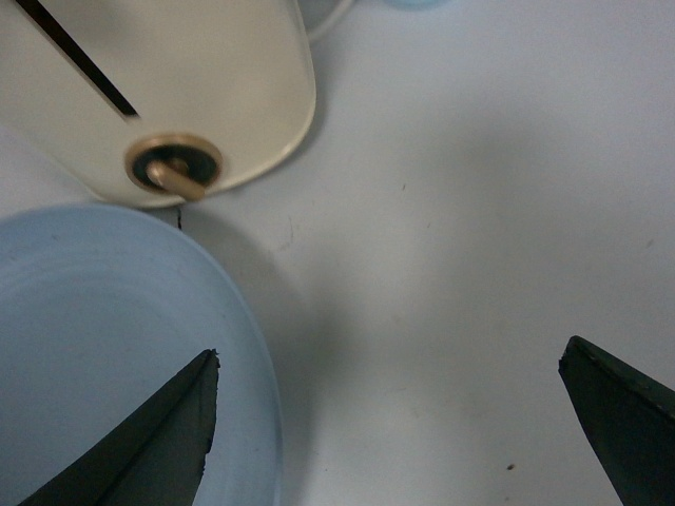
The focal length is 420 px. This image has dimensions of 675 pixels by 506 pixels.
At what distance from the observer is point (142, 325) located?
0.203 metres

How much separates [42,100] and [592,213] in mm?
234

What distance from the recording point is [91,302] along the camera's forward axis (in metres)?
0.211

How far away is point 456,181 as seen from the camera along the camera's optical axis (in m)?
0.217

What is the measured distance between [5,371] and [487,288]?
0.783 feet

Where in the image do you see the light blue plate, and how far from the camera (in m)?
(95,337), 0.204 m

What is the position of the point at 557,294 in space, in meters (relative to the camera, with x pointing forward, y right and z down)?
(0.190, 0.100, 0.017)

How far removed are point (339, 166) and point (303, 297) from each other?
0.076 meters

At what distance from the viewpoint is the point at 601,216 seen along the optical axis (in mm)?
202

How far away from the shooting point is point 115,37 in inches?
4.86

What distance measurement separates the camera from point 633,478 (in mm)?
79

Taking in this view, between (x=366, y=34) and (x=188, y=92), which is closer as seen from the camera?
(x=188, y=92)

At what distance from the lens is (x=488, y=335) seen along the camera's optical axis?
0.187 meters

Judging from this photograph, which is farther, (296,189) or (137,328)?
(296,189)

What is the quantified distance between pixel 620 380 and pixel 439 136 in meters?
0.173

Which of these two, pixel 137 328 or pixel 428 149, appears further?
pixel 428 149

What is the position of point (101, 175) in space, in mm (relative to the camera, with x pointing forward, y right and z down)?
(180, -102, -36)

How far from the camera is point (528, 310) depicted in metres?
0.189
